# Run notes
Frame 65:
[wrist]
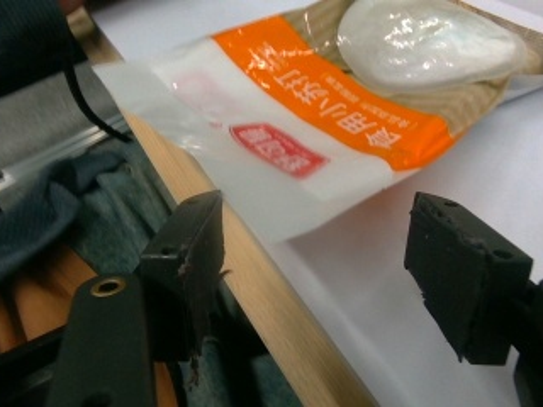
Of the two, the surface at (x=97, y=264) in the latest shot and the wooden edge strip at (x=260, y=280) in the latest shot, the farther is the surface at (x=97, y=264) in the latest shot.
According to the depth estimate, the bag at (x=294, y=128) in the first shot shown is 15.3 centimeters from the camera.
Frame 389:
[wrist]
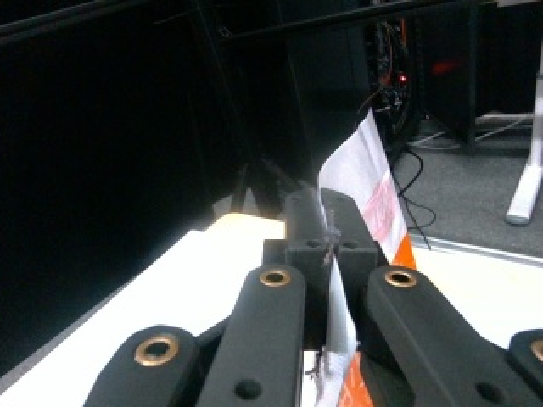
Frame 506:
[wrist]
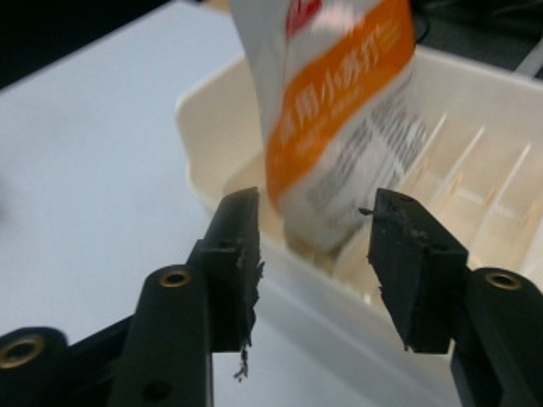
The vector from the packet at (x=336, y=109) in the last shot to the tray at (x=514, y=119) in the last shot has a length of 11.9 centimeters.
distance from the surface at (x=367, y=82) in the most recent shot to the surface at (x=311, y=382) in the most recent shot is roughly 15.8 centimeters
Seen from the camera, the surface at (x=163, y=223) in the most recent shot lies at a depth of 27.5 centimeters.
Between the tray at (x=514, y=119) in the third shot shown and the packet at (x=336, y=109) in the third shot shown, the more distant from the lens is the tray.
